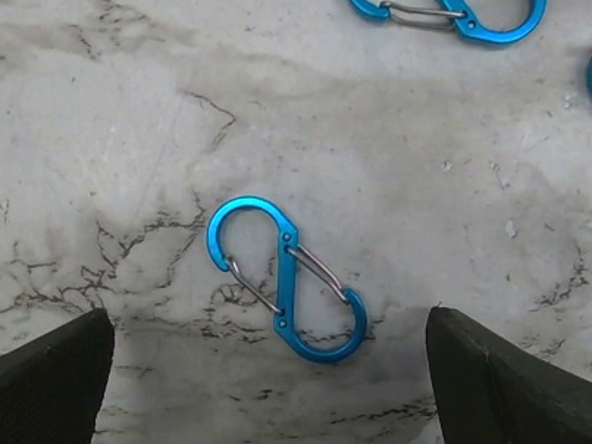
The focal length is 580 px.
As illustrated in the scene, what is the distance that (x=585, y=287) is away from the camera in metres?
0.151

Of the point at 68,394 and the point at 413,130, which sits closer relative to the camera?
the point at 68,394

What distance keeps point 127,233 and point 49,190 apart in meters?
0.025

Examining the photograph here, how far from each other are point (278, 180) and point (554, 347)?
87mm

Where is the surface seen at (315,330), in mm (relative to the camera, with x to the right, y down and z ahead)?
(5, 29, 156)

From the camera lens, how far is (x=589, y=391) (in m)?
0.088

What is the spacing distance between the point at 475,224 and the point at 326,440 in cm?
7.1

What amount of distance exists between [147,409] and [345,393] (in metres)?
0.056

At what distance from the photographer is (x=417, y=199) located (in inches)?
6.05

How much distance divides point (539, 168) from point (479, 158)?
16mm

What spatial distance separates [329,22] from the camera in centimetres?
15.5

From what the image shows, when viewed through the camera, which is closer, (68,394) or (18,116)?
(68,394)

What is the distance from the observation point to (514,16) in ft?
0.497

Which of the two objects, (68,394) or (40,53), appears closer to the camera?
(68,394)

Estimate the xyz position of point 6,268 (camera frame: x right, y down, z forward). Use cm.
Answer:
(-8.1, 1.3, 16.0)

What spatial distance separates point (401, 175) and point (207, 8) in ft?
0.224

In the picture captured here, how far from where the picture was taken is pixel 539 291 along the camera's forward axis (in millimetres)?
152

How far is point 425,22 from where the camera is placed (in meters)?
0.153

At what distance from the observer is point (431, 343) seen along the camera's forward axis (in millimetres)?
145

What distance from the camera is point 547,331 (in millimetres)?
152

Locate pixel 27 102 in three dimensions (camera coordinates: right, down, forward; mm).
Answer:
(-74, -33, 160)
